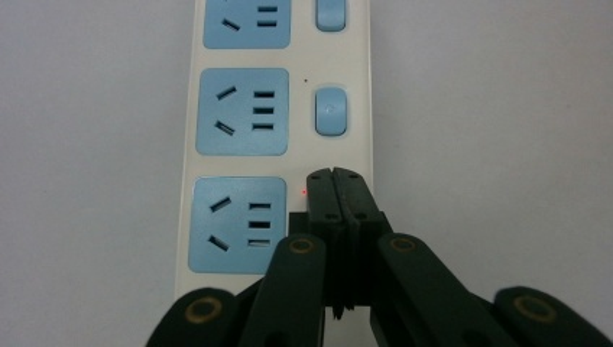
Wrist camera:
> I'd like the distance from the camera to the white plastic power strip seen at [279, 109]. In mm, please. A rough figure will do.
Somewhere near 118 mm.
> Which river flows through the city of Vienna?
The Danube flows through Vienna.
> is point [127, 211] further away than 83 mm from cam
yes
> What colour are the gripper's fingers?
Black
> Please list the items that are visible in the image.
A power strip, a gripper and a plain surface
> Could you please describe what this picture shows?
A black robotic gripper with closed jaws is positioned over a white power strip with blue socket panels and switches, which rests on a plain pale surface.
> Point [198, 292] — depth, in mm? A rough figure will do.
The camera is 60 mm from point [198, 292].
